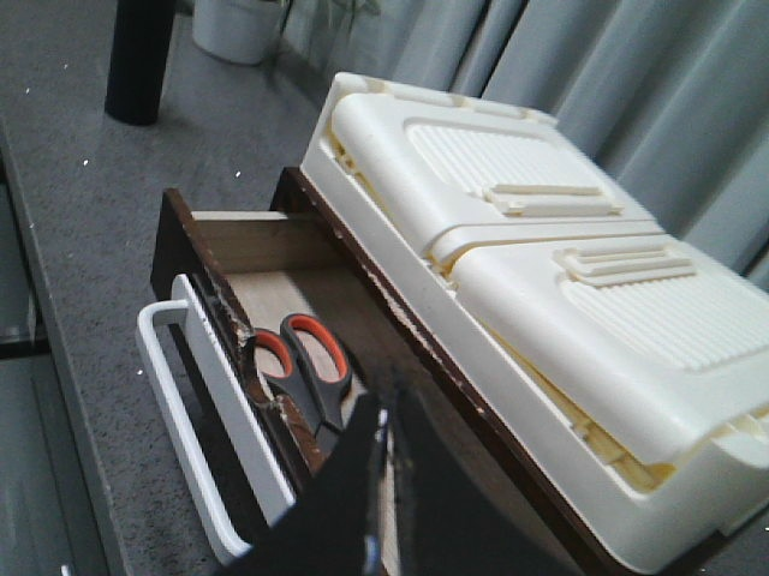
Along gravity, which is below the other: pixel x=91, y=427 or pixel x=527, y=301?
Pixel x=91, y=427.

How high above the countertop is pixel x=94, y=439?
0 cm.

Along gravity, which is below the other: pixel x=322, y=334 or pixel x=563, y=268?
Pixel x=322, y=334.

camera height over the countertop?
40 cm.

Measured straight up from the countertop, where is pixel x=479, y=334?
23 cm.

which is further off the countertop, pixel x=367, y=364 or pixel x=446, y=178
Pixel x=446, y=178.

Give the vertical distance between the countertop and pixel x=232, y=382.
17 cm.

